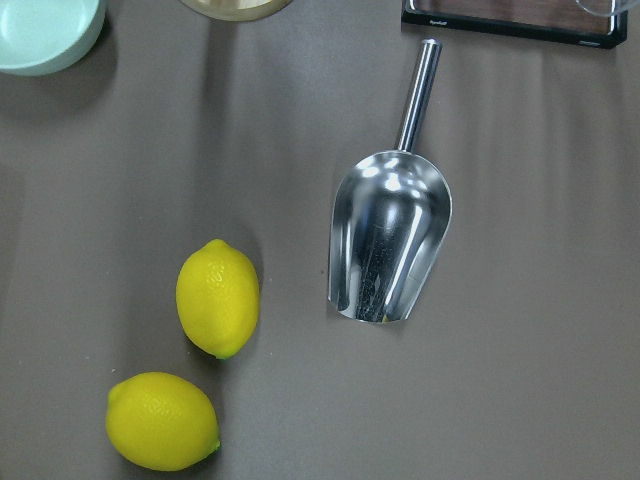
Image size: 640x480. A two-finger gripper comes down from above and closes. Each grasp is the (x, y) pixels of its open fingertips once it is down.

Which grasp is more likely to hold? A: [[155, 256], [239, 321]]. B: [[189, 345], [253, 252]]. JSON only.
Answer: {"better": "B", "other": "finger_hits_object"}

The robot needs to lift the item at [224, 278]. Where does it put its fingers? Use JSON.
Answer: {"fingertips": [[173, 274], [266, 319]]}

